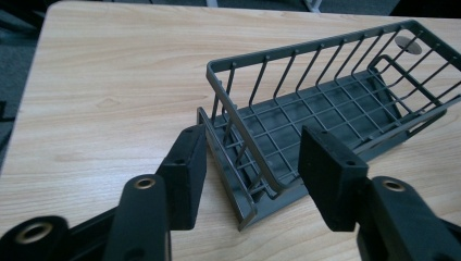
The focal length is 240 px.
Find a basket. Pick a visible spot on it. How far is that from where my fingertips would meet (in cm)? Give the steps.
Where the fingertips would meet: pixel (250, 146), depth ~ 11.4 cm
Basket: pixel (362, 84), depth ~ 29.3 cm
Ahead = object depth - fingertip depth = 29.3 - 11.4 = 17.9 cm
Right of the fingertips ~ 15.5 cm
Down from the fingertips ~ -6.6 cm
Straight-line distance = sqrt(ahead**2 + right**2 + down**2) = sqrt(17.9**2 + 15.5**2 + (-6.6)**2) = 24.6 cm
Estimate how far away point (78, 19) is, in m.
0.297
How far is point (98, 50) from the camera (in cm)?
27.5
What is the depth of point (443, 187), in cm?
25.9
